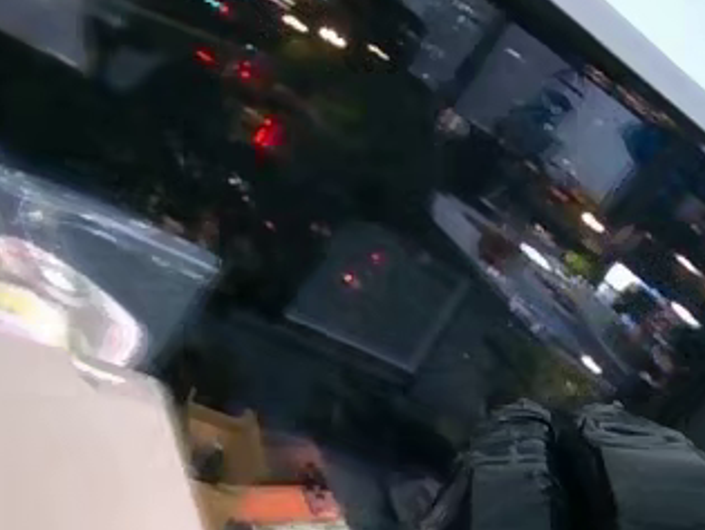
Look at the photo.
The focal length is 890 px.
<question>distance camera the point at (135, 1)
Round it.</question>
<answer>94 cm.</answer>
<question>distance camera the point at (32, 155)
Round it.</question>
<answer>97 cm.</answer>
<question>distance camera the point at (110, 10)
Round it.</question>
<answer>94 cm.</answer>
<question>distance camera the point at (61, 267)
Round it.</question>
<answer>92 cm.</answer>
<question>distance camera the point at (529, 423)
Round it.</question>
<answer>9 cm.</answer>
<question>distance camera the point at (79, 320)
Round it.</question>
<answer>92 cm.</answer>
